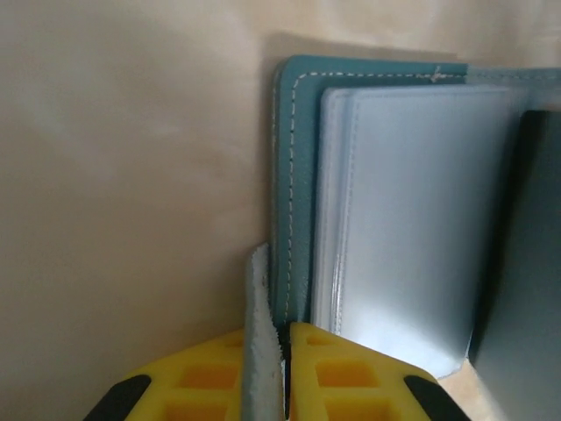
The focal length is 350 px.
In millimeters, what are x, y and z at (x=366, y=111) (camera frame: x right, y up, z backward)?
(21, 23, -77)

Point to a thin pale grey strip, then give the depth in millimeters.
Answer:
[261, 333], 67 millimeters

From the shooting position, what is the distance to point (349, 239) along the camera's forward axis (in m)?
0.09

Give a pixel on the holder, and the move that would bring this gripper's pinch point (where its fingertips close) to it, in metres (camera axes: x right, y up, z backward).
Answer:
(294, 175), offset (0.003, 0.042, 0.018)

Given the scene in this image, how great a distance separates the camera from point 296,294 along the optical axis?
0.09m

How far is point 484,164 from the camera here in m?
0.10

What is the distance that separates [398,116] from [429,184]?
0.02 m

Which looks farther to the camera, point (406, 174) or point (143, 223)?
point (406, 174)

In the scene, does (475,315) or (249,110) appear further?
(475,315)

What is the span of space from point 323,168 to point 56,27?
5.3cm

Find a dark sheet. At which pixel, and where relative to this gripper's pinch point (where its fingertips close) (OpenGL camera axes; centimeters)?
[526, 263], offset (7.6, 1.9, -1.0)

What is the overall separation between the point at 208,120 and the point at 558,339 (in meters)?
0.11

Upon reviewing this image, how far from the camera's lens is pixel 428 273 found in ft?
0.35

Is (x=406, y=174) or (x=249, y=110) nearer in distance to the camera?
(x=249, y=110)

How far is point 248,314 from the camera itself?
2.81 inches

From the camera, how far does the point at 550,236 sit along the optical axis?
94 mm

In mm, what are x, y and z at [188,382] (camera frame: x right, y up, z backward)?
(-17, -34, -69)

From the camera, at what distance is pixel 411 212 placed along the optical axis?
95 millimetres

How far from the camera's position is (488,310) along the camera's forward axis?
121mm

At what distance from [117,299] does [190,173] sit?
1.09 inches
